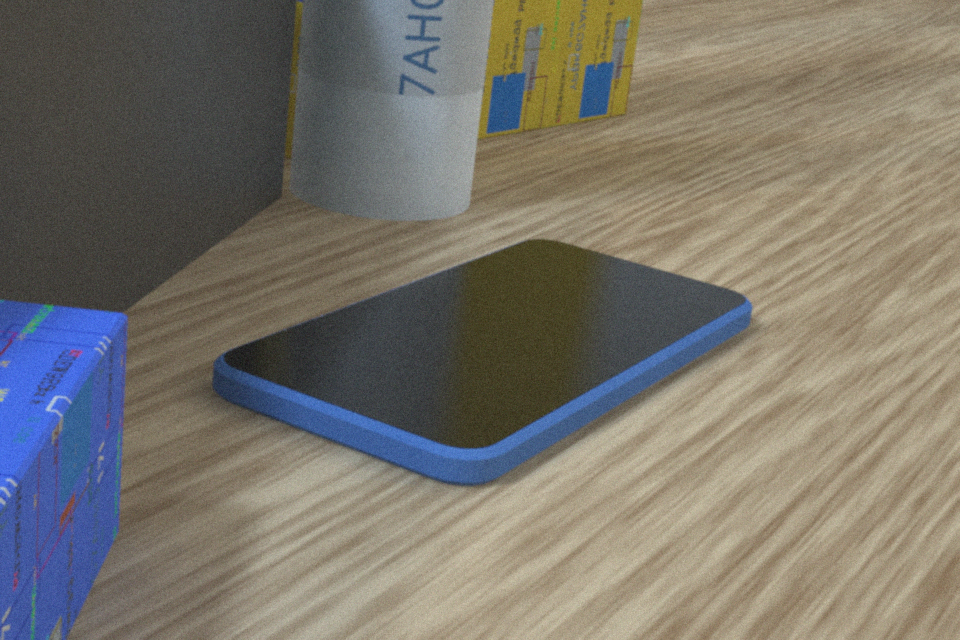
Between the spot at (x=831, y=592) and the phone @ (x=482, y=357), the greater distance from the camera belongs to the phone @ (x=482, y=357).
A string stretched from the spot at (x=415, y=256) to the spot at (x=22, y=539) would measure 25.7 centimetres.
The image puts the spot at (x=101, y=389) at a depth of 25.3 centimetres.
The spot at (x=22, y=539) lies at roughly 21.1 centimetres from the camera.
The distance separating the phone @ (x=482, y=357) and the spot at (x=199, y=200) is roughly 10.8 centimetres.
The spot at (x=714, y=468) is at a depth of 34.0 centimetres.
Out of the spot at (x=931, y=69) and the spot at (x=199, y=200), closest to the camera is the spot at (x=199, y=200).
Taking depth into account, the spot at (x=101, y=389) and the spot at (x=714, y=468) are 14.4 centimetres apart.
